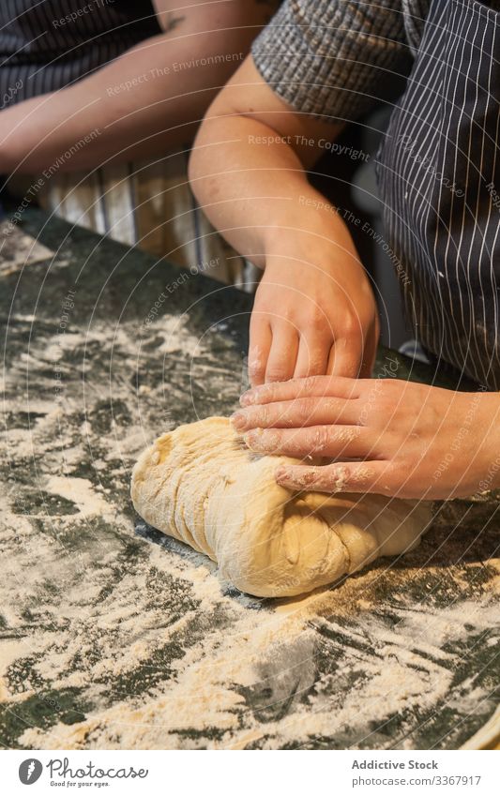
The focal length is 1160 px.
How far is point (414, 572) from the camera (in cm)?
76.2
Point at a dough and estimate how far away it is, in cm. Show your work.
Position in the image: (264, 513)
Endpoints: (134, 473), (413, 547)
Span in the image = sqrt((413 - 134)^2 + (547 - 473)^2) = 289 px
Actual span ≈ 19.0 cm
Distance = focal length * actual span / span in the image = 1160 * 19.0 / 289 = 76.3 cm
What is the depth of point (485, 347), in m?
0.833
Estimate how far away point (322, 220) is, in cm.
86.7
